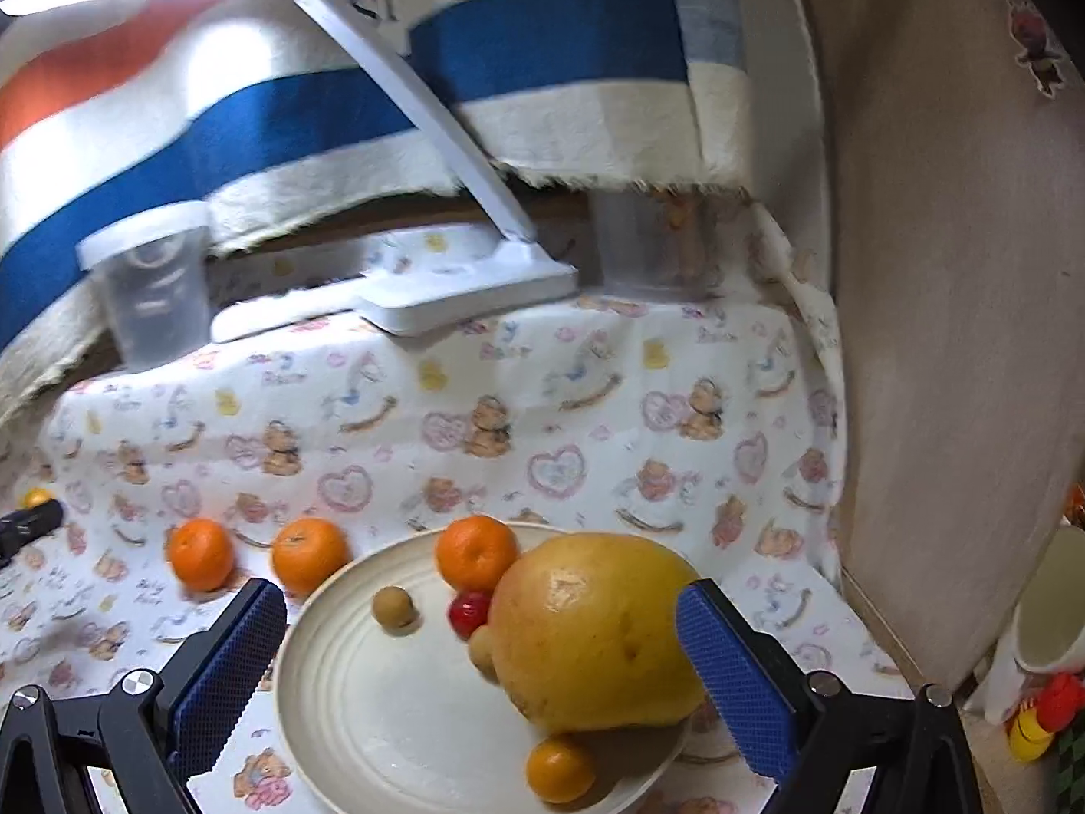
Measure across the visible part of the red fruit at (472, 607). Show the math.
True span: about 2.5 cm
Endpoints: (451, 627), (487, 594)
Span in the image = sqrt((487 - 451)^2 + (627 - 594)^2) = 49 px
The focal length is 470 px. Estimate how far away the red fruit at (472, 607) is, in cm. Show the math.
Depth = focal length * true span / span in the image = 470 * 2.5 / 49 = 24.0 cm
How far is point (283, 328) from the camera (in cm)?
28.9
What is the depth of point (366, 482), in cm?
28.7
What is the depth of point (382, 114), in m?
0.281
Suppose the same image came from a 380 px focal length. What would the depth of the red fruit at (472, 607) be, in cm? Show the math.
Depth = focal length * true span / span in the image = 380 * 2.5 / 49 = 19.4 cm
